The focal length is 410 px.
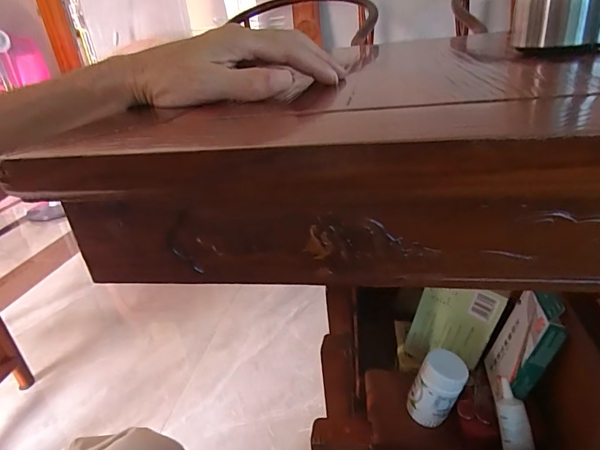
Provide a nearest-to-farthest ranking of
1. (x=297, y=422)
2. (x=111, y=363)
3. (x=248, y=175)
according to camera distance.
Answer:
1. (x=248, y=175)
2. (x=297, y=422)
3. (x=111, y=363)

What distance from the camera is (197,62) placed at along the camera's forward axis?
305mm

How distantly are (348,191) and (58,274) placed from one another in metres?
1.784

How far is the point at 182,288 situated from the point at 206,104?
0.985 metres

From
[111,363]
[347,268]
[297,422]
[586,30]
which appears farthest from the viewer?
[111,363]

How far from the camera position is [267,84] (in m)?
0.300

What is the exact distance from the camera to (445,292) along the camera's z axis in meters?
0.529

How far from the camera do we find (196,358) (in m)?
1.091

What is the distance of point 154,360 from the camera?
113.2 cm

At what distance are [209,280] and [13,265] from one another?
1.899 metres

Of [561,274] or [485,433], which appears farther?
[485,433]

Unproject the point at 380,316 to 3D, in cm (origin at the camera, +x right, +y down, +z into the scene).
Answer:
(14.5, 16.5, 73.2)

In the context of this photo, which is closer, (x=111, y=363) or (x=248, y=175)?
(x=248, y=175)

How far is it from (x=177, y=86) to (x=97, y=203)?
124 mm

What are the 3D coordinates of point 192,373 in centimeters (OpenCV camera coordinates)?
(-27.6, 38.2, 105.7)

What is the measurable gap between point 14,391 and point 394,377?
1007mm

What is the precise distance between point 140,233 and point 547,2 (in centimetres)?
41.2

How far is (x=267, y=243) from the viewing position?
235mm

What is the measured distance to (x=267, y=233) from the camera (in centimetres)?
23.1

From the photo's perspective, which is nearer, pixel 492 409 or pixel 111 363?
pixel 492 409

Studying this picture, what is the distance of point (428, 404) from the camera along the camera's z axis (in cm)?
49.8

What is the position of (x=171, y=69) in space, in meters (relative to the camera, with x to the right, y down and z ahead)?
(-0.097, -0.118, 0.312)

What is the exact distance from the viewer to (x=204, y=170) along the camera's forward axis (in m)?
0.204
